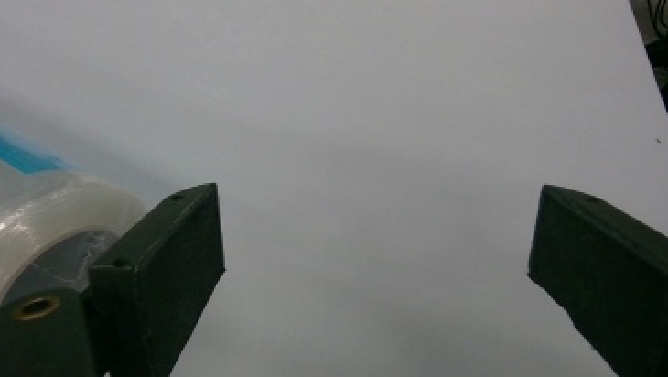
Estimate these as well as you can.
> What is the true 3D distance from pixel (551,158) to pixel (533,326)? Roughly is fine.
The estimated distance from pixel (533,326) to pixel (551,158) is 3 inches.
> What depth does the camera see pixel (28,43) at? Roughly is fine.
Along the camera's viewing axis, pixel (28,43) is 8 inches out.
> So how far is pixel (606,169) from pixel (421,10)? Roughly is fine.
The distance from pixel (606,169) to pixel (421,10) is 6 inches.
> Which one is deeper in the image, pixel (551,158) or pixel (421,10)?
Measured from the camera, the farther of pixel (421,10) and pixel (551,158) is pixel (421,10).
